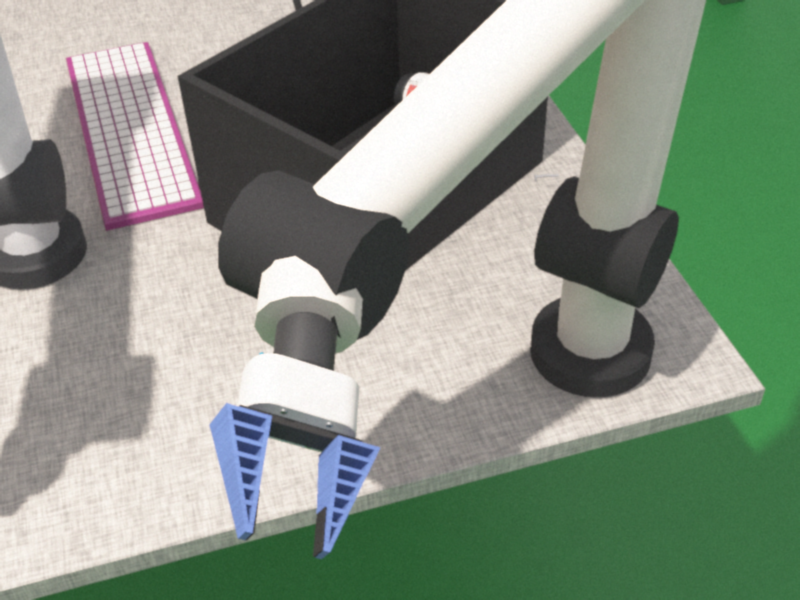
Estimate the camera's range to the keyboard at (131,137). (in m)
1.48 metres
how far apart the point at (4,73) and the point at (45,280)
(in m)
0.26 metres
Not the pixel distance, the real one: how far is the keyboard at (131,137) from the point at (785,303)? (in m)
1.37 metres
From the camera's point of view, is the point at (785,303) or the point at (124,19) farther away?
the point at (785,303)
